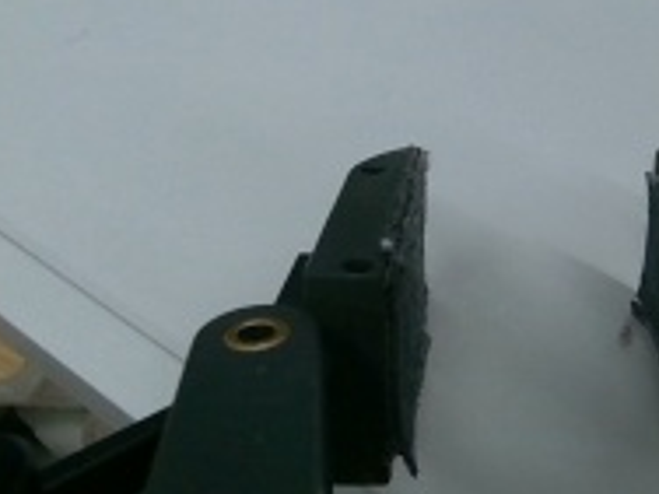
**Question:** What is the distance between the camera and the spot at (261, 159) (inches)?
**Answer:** 5.6 in

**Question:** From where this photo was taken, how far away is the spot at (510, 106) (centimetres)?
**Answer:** 14.6 cm

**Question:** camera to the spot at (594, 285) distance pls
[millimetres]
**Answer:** 118 mm

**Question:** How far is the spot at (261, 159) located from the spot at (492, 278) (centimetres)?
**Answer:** 4.8 cm

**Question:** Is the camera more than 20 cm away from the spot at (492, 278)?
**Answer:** No

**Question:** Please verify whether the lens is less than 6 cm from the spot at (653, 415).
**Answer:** No

